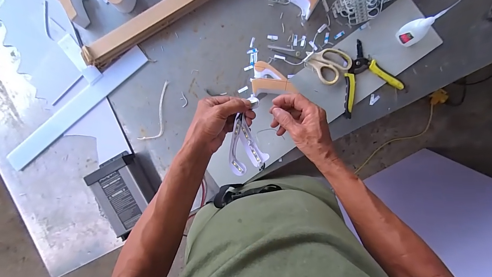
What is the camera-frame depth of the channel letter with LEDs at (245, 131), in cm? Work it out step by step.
Opposite edges: (248, 97), (262, 170)
Real span across the line of sight ≈ 12.9 cm
Span in the image = √((262 - 248)² + (170 - 97)²) = 74 px
Focal length ≈ 220 px
Distance from the camera = focal length · real span / span in the image = 220 · 12.9 / 74 = 38.4 cm
